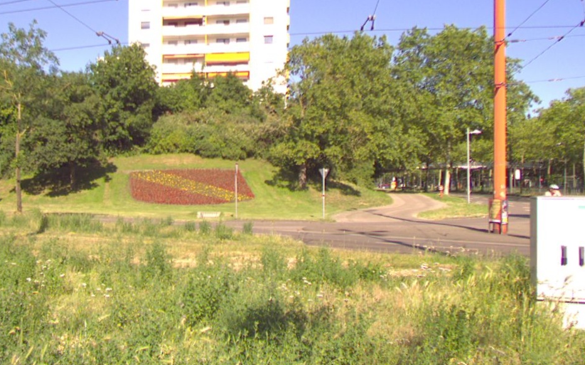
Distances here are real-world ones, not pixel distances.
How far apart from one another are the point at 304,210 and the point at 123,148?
18.1 meters

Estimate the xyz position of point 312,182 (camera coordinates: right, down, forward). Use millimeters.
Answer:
(1536, 23, 52692)

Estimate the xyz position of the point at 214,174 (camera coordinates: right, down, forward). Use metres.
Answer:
(-6.23, -0.59, 49.84)

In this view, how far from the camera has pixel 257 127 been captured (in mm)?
56264

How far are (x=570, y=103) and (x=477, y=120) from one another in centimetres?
951

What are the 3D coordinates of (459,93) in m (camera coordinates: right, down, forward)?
(17.92, -9.65, 74.39)

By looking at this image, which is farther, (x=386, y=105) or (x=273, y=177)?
(x=386, y=105)

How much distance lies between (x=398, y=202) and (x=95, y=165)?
26981mm

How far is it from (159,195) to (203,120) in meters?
13.9

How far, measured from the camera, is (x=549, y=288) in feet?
23.9

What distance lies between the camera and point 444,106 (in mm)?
75293

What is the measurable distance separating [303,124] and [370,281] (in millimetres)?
38501

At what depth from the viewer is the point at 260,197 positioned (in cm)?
4595

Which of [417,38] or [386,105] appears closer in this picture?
[386,105]

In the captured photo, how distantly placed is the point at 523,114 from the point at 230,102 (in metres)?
35.8

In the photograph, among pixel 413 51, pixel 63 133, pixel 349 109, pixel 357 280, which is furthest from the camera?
pixel 413 51

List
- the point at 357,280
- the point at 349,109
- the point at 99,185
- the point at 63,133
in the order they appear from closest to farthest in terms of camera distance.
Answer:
the point at 357,280 → the point at 63,133 → the point at 99,185 → the point at 349,109

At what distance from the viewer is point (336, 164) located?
2015 inches

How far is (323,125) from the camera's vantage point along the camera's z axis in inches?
1811

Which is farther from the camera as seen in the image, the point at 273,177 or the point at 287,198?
the point at 273,177

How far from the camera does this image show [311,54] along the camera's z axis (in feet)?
157

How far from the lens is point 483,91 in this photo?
72.9 m

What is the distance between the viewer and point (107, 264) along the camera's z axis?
402 inches
